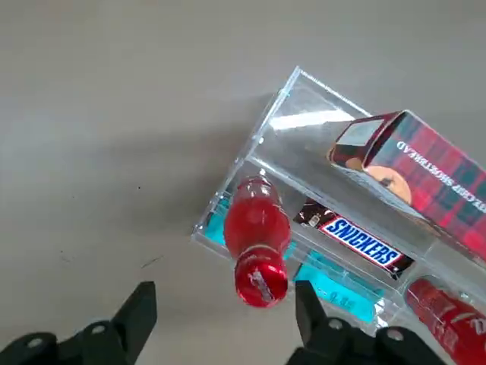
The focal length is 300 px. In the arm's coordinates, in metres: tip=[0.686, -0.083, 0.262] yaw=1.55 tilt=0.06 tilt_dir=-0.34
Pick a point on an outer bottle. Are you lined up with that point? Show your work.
Outer bottle: pixel (257, 220)
Spot straight below the gripper: (232, 256)
Error right in the image ≈ 0.016 m
Error up in the image ≈ 0.022 m
Image right, in the arm's axes = (cos(yaw), sin(yaw)) = (cos(1.55), sin(1.55)) = (0.021, 1.000)
Image up, in the arm's axes = (-sin(yaw), cos(yaw)) = (-1.000, 0.021)
Move = error right · image right + error up · image up = 0.016 · (0.021, 1.000) + 0.022 · (-1.000, 0.021) = (-0.022, 0.016) m
New position = tip + move = (0.686, -0.083) + (-0.022, 0.016) = (0.664, -0.067) m
Distance to move = √((-0.022)² + 0.016²) = 0.027 m
Lined up (within 0.02 m)? 0.027 ≥ 0.02, so no
